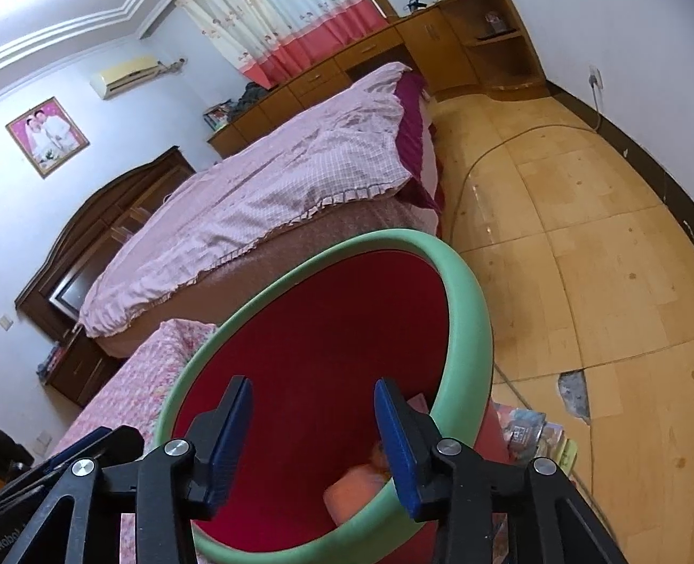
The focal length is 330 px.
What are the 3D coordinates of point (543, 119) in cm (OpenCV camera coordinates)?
(110.4, -90.4, 143.0)

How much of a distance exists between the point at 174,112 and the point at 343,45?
1.873 m

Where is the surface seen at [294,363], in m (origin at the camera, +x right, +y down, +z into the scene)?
(-0.051, 0.079, 0.313)

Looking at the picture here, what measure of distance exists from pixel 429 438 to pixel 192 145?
364.8 centimetres

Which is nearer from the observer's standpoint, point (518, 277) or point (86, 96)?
point (518, 277)

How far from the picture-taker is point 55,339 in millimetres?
1533

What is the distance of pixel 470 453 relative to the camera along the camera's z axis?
0.074 metres

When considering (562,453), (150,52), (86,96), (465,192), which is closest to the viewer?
(562,453)

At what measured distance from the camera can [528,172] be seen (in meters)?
1.195

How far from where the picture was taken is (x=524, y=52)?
1521mm

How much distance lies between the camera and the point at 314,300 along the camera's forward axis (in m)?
0.296

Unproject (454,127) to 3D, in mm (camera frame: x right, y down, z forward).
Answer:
(703, -988, 1880)

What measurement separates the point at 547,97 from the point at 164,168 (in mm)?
3132

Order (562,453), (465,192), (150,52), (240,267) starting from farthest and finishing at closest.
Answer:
(150,52) > (465,192) > (240,267) > (562,453)

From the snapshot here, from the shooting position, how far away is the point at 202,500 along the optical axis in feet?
0.190

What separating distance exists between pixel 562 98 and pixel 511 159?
0.719 metres

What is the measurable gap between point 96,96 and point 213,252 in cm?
276.6

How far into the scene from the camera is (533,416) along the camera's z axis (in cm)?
30.1

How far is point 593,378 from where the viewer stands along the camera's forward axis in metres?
0.553

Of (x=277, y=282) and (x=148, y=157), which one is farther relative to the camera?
(x=148, y=157)

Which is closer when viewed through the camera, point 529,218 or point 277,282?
point 277,282

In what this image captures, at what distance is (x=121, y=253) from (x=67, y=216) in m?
0.651

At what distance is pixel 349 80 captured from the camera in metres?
2.531
